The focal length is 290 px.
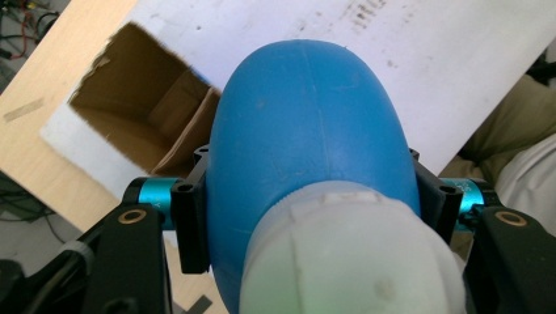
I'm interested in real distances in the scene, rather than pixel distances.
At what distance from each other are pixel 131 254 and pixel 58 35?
0.507 meters

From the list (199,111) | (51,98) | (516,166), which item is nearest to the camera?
(199,111)

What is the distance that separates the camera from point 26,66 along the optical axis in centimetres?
42.4

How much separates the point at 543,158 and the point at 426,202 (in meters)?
0.561

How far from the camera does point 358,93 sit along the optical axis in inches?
3.45

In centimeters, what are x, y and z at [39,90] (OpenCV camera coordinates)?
(-35.9, -10.0, 42.6)

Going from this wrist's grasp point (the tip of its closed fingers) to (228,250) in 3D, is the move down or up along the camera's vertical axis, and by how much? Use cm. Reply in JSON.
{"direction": "down", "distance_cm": 1.9}

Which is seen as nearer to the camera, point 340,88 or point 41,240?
point 340,88

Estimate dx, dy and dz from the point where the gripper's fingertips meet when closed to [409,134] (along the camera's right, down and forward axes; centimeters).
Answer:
(18.5, -4.2, 30.7)

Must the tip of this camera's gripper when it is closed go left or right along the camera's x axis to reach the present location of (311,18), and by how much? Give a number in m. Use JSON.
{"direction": "right", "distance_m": 0.038}

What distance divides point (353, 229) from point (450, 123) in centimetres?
44.1

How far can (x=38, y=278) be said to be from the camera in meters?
0.063

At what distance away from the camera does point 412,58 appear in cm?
41.2

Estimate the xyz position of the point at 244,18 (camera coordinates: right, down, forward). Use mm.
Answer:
(-48, -198, 406)

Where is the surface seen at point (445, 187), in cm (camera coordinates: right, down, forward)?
(5.1, 0.9, 8.6)

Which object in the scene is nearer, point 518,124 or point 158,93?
point 158,93

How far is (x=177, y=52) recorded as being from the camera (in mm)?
407

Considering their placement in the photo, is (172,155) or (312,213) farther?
(172,155)

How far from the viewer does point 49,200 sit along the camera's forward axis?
442mm

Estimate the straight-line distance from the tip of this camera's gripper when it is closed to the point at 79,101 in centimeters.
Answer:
25.6

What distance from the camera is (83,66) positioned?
42.2cm

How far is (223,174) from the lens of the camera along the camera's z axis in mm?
83

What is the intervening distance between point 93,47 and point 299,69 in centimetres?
45.3

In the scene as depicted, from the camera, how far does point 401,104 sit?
417mm

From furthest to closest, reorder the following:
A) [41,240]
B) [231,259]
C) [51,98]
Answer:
[41,240], [51,98], [231,259]

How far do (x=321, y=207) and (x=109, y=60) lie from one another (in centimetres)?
28.1

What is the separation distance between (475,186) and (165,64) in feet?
1.165
